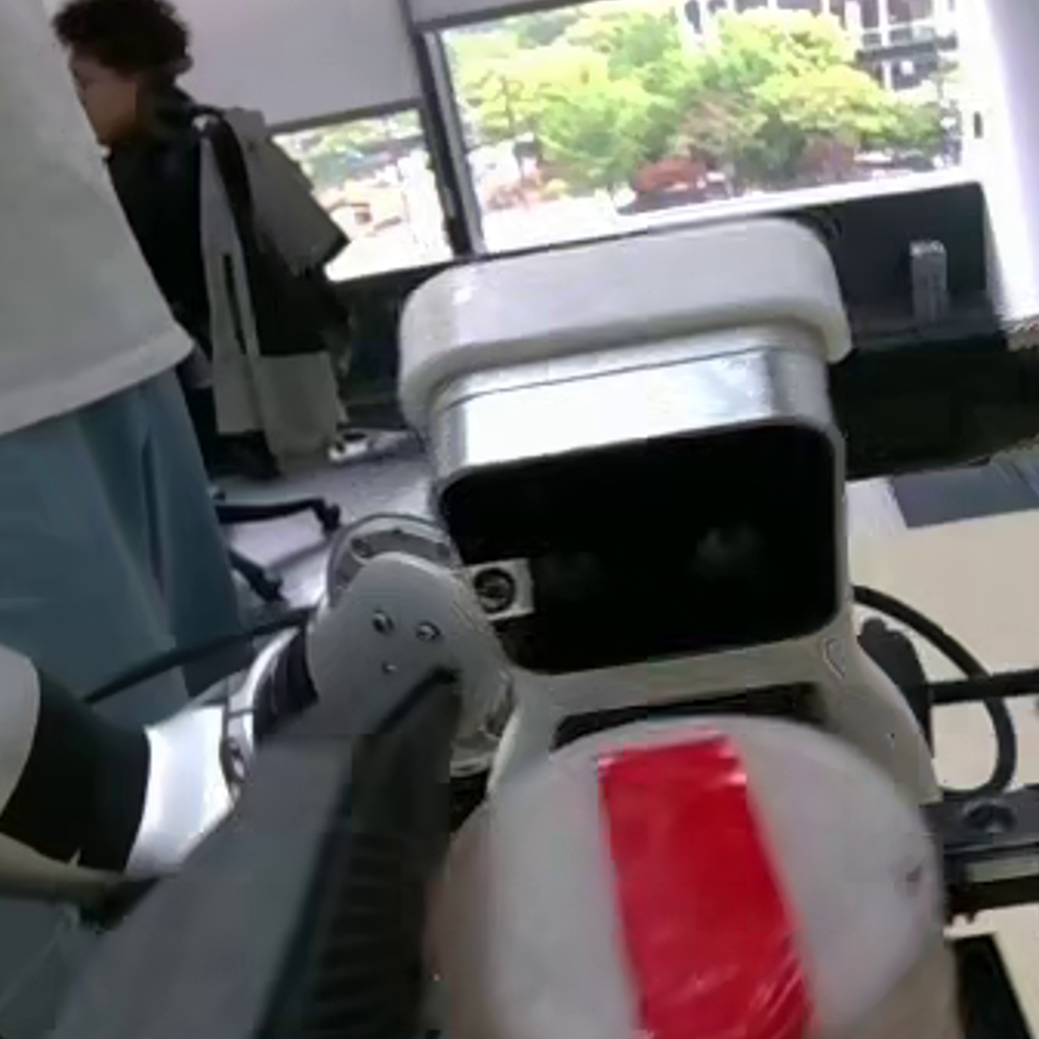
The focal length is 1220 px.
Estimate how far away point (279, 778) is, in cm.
7.8
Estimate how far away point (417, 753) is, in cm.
8.7
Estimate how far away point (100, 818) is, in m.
0.336
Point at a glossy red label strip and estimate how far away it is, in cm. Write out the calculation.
Position in the image: (704, 917)
Endpoints: (636, 983), (797, 957)
Size in the image = sqrt((797 - 636)^2 + (983 - 957)^2) = 163 px
True size: about 1.1 cm
Distance = focal length * true size / size in the image = 1220 * 1.1 / 163 = 8.2 cm
